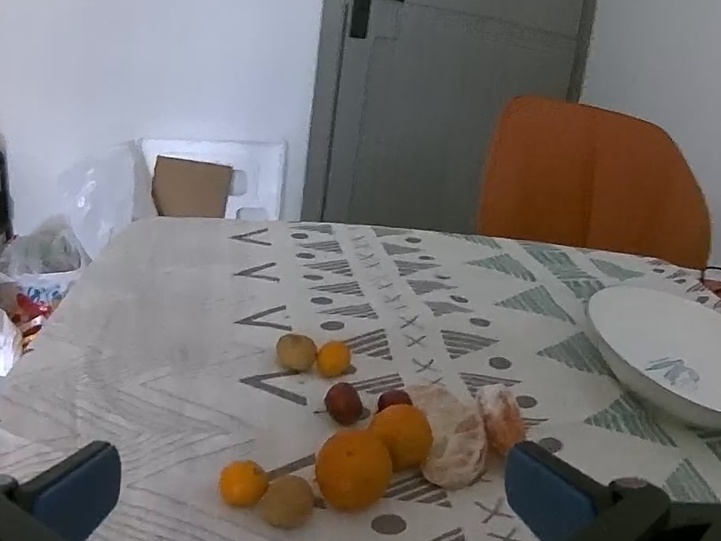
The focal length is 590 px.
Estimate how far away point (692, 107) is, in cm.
121.7
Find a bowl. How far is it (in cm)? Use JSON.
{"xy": [686, 355], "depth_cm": 47.5}
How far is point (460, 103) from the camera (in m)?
1.774
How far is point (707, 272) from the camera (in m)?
0.735
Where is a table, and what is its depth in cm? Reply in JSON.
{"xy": [163, 332], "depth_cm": 43.4}
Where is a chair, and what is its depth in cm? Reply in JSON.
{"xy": [591, 178], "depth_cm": 93.9}
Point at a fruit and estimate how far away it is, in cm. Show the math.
Location: (368, 435)
Edges: (337, 432), (369, 506)
Apparent size = √((369 − 337)² + (506 − 432)²) = 81 px
Actual size ≈ 4.3 cm
Distance = focal length × actual size ÷ apparent size = 590 × 4.3 ÷ 81 = 31.3 cm
